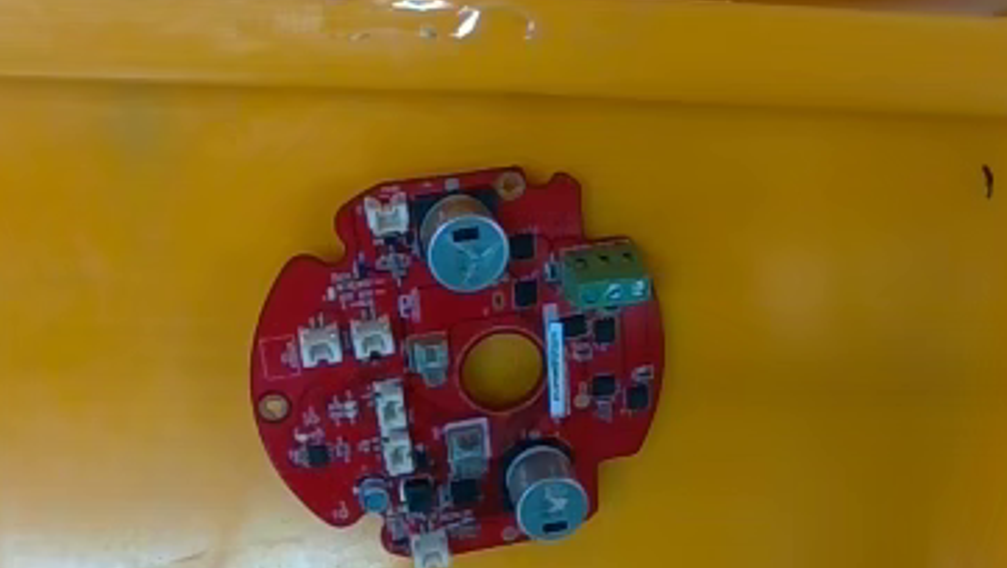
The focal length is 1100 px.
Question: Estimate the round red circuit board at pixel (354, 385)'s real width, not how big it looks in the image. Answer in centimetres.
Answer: 9.0 centimetres

